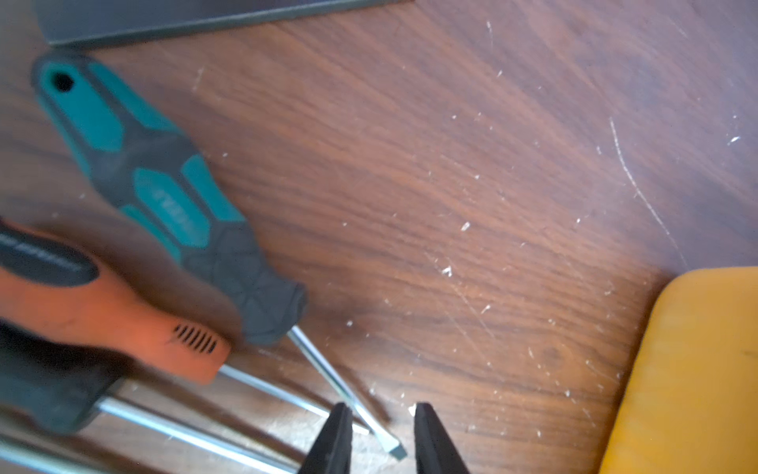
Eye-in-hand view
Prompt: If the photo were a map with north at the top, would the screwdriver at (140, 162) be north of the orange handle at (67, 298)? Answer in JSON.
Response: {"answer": "yes"}

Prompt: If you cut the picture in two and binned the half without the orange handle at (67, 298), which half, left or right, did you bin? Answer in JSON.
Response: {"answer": "right"}

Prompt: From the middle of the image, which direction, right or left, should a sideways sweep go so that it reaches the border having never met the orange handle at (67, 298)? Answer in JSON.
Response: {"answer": "right"}

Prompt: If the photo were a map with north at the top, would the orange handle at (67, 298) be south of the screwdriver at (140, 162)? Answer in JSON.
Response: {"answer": "yes"}

